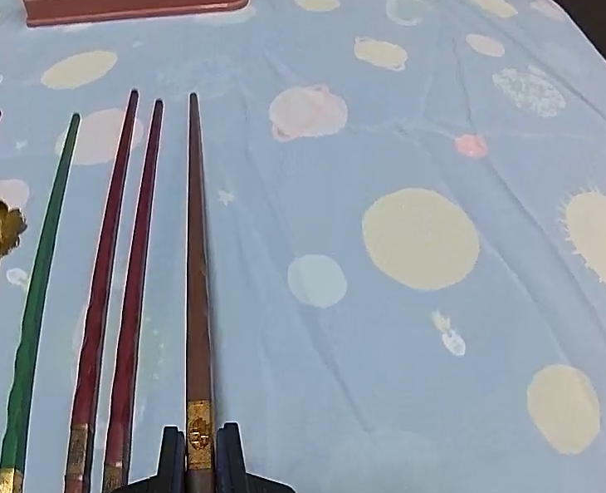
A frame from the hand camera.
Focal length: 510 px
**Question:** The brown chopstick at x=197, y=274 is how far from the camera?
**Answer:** It's 19.7 cm away.

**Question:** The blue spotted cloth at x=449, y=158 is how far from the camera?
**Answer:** It's 25.0 cm away.

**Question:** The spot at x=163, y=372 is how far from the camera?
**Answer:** It's 17.2 cm away.

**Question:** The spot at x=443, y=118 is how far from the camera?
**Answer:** It's 27.1 cm away.

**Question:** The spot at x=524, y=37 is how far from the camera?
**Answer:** It's 35.1 cm away.

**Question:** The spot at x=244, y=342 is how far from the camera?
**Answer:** It's 18.1 cm away.

